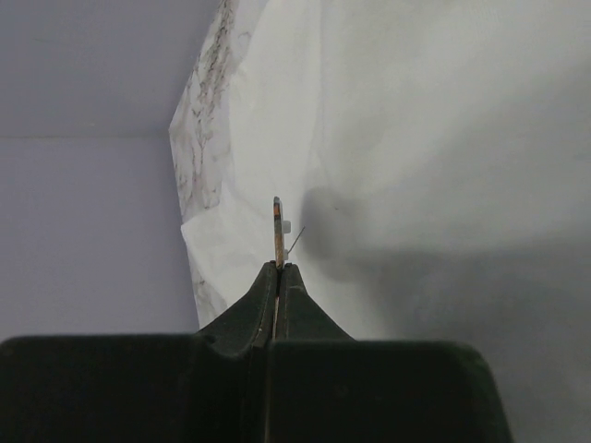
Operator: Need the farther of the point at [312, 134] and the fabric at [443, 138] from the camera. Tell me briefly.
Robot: The point at [312, 134] is further away.
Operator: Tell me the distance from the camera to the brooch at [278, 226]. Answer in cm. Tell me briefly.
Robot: Looks like 14.3 cm.
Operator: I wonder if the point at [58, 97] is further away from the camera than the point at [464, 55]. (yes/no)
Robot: yes
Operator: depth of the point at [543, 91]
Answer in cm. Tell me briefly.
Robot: I'd say 8.3 cm.
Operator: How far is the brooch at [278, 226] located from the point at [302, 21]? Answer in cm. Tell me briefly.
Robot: About 9.7 cm, straight-line.
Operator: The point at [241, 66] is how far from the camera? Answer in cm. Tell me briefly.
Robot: Approximately 20.6 cm.
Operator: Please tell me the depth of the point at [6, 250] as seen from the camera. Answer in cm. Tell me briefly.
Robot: I'd estimate 43.6 cm.
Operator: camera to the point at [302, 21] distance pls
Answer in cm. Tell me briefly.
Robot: Somewhere near 16.5 cm.
